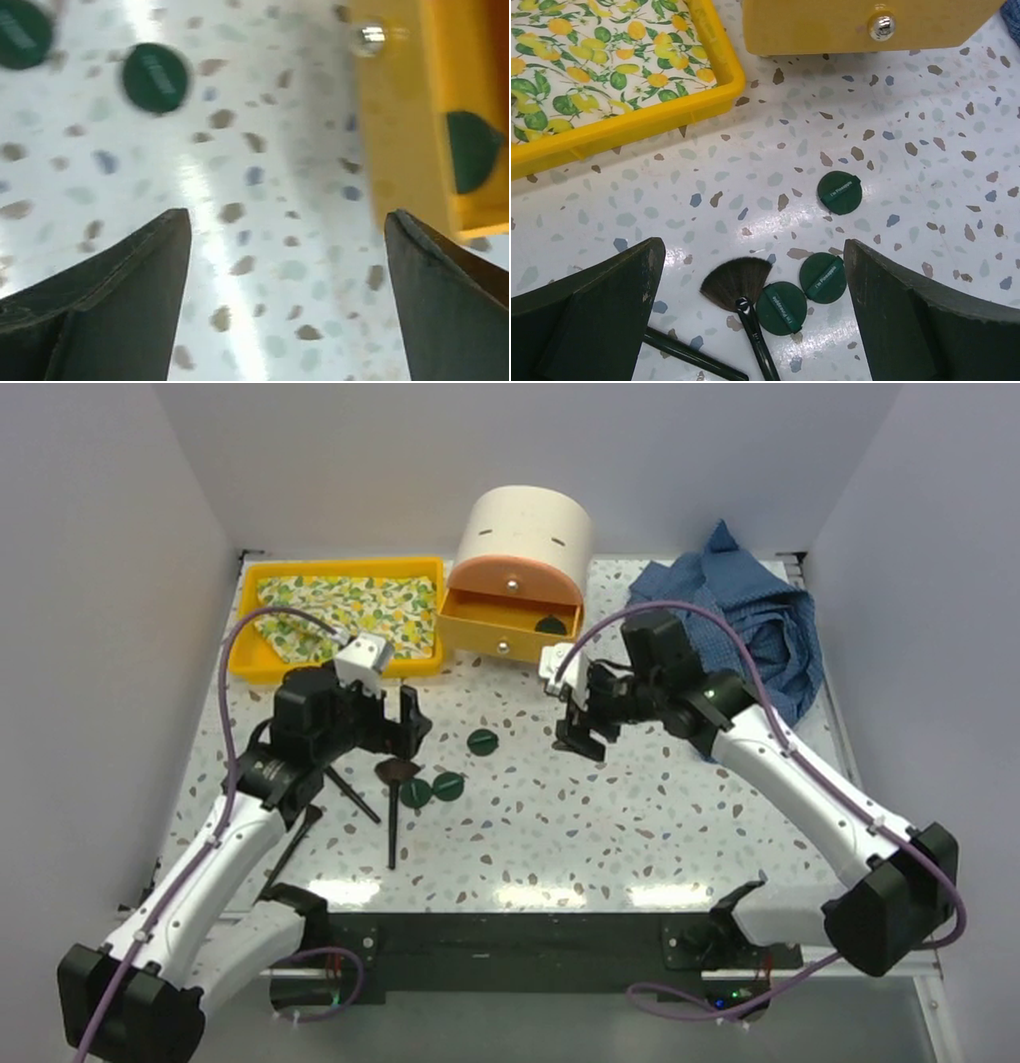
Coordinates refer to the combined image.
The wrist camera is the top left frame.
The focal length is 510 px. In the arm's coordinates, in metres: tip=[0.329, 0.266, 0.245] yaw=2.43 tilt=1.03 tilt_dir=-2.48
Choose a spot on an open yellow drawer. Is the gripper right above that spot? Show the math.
Open yellow drawer: pixel (447, 0)
Spot straight below the gripper: (191, 223)
Offset right in the image ≈ 0.150 m
Offset up in the image ≈ 0.146 m
Image right, in the arm's axes = (cos(yaw), sin(yaw)) = (cos(2.43), sin(2.43)) = (-0.757, 0.653)
Image up, in the arm's axes = (-sin(yaw), cos(yaw)) = (-0.653, -0.757)
Move = offset right * image right + offset up * image up = 0.150 * (-0.757, 0.653) + 0.146 * (-0.653, -0.757) = (-0.209, -0.013) m
Goal = tip + move = (0.329, 0.266) + (-0.209, -0.013) = (0.120, 0.253) m
Distance to move = sqrt((-0.209)^2 + (-0.013)^2) = 0.209 m
Lined up (within 0.02 m)? 0.209 >= 0.02, so no
